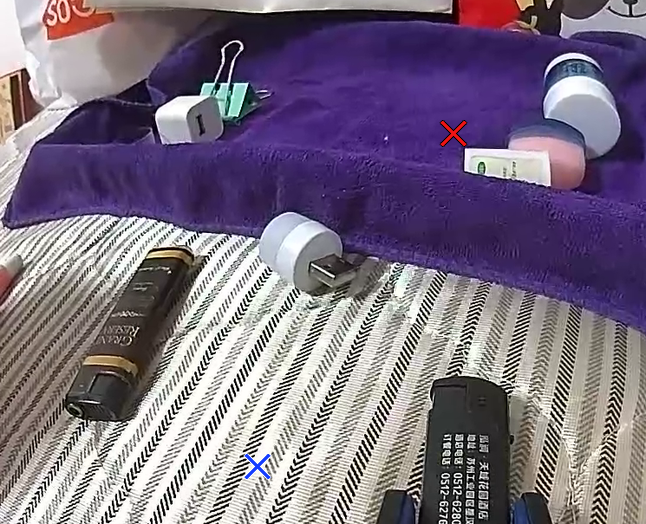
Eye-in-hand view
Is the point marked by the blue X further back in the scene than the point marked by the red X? nope
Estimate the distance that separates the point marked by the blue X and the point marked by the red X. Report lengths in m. around 0.194 meters
